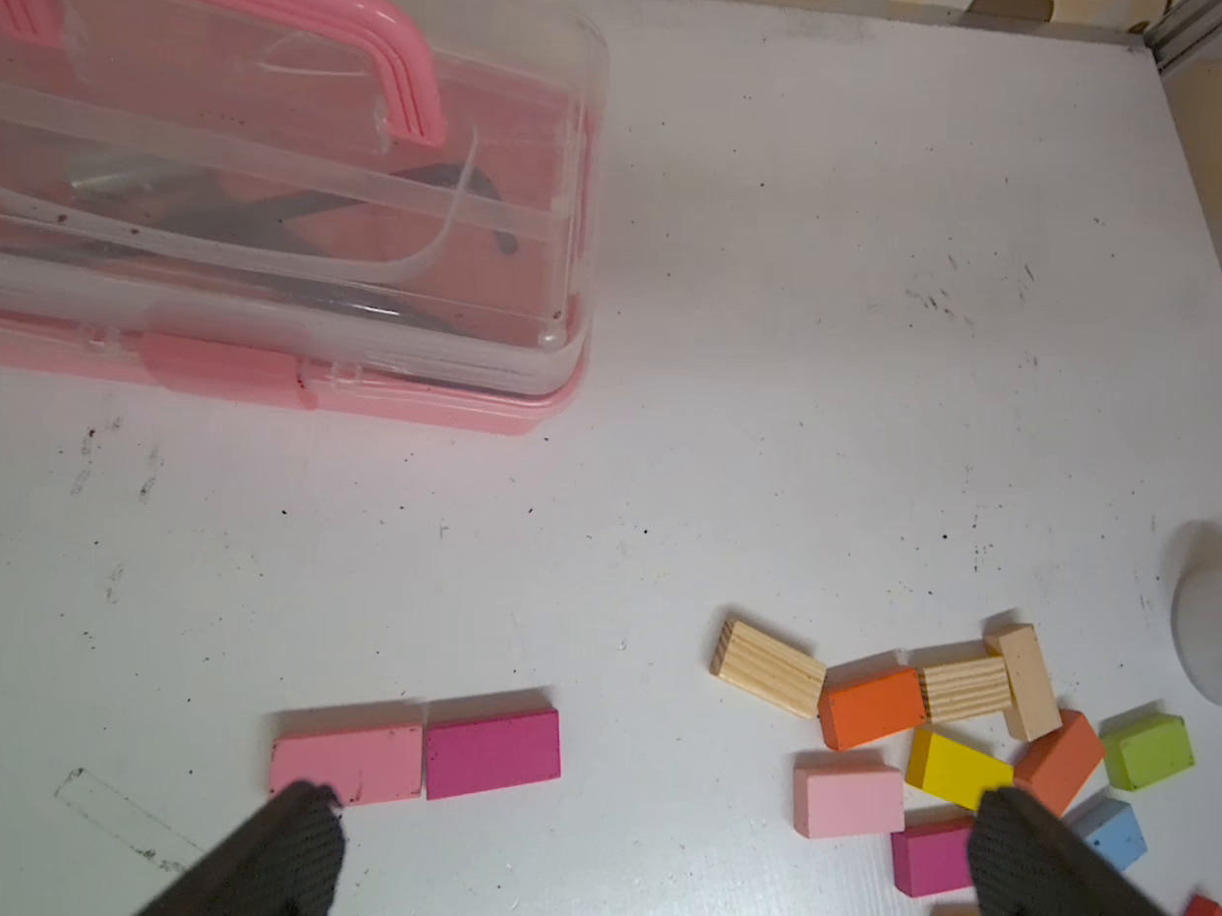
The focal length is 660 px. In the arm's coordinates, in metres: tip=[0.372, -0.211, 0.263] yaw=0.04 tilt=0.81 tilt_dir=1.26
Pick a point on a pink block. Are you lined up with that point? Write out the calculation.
Pink block: pixel (495, 752)
Where the gripper would land, going straight down: (485, 699)
Offset right in the image ≈ 0.004 m
Offset up in the image ≈ -0.020 m
Image right, in the arm's axes = (cos(yaw), sin(yaw)) = (cos(0.04), sin(0.04)) = (0.999, 0.040)
Image up, in the arm's axes = (-sin(yaw), cos(yaw)) = (-0.040, 0.999)
Move = offset right × image right + offset up × image up = 0.004 × (0.999, 0.040) + (-0.020) × (-0.040, 0.999) = (0.005, -0.020) m
New position = tip + move = (0.372, -0.211) + (0.005, -0.020) = (0.377, -0.231) m
Distance to move = √(0.005² + (-0.020)²) = 0.021 m
Lined up (within 0.02 m)? 0.021 ≥ 0.02, so no
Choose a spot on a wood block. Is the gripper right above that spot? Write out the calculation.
Wood block: pixel (764, 665)
Where the gripper would land, going straight down: (485, 699)
Offset right in the image ≈ 0.141 m
Offset up in the image ≈ 0.013 m
Image right, in the arm's axes = (cos(yaw), sin(yaw)) = (cos(0.04), sin(0.04)) = (0.999, 0.040)
Image up, in the arm's axes = (-sin(yaw), cos(yaw)) = (-0.040, 0.999)
Move = offset right × image right + offset up × image up = 0.141 × (0.999, 0.040) + 0.013 × (-0.040, 0.999) = (0.140, 0.019) m
New position = tip + move = (0.372, -0.211) + (0.140, 0.019) = (0.512, -0.192) m
Distance to move = √(0.140² + 0.019²) = 0.141 m
Lined up (within 0.02 m)? 0.141 ≥ 0.02, so no
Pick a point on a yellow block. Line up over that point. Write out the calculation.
Yellow block: pixel (954, 772)
Where the gripper would land, going straight down: (485, 699)
Offset right in the image ≈ 0.257 m
Offset up in the image ≈ -0.041 m
Image right, in the arm's axes = (cos(yaw), sin(yaw)) = (cos(0.04), sin(0.04)) = (0.999, 0.040)
Image up, in the arm's axes = (-sin(yaw), cos(yaw)) = (-0.040, 0.999)
Move = offset right × image right + offset up × image up = 0.257 × (0.999, 0.040) + (-0.041) × (-0.040, 0.999) = (0.258, -0.031) m
New position = tip + move = (0.372, -0.211) + (0.258, -0.031) = (0.630, -0.242) m
Distance to move = √(0.258² + (-0.031)²) = 0.260 m
Already lined up (within 0.02 m)? 0.260 ≥ 0.02, so no
